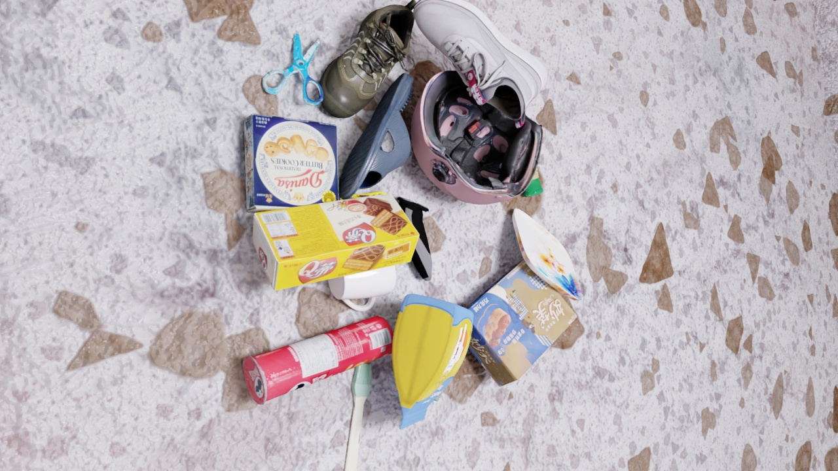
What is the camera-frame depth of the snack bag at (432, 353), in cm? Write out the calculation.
Edges: (433, 297), (404, 428)
True size parallel to the image plane ~ 22.0 cm
Size in pixels = sqrt((433 - 404)**2 + (428 - 297)**2) = 134 px
Focal length ~ 600 px
Depth = focal length * true size / size in pixels = 600 * 22.0 / 134 = 98.5 cm
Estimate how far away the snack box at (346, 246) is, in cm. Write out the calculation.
Edges: (257, 254), (412, 224)
True size parallel to the image plane ~ 24.2 cm
Size in pixels = sqrt((412 - 257)**2 + (254 - 224)**2) = 158 px
Depth = focal length * true size / size in pixels = 600 * 24.2 / 158 = 91.9 cm
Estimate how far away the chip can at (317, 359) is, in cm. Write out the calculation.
Edges: (245, 383), (392, 336)
True size parallel to the image plane ~ 23.8 cm
Size in pixels = sqrt((392 - 245)**2 + (383 - 336)**2) = 154 px
Depth = focal length * true size / size in pixels = 600 * 23.8 / 154 = 92.7 cm
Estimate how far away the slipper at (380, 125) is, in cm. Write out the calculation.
Edges: (412, 77), (341, 198)
True size parallel to the image plane ~ 23.7 cm
Size in pixels = sqrt((412 - 341)**2 + (198 - 77)**2) = 140 px
Depth = focal length * true size / size in pixels = 600 * 23.7 / 140 = 101.6 cm
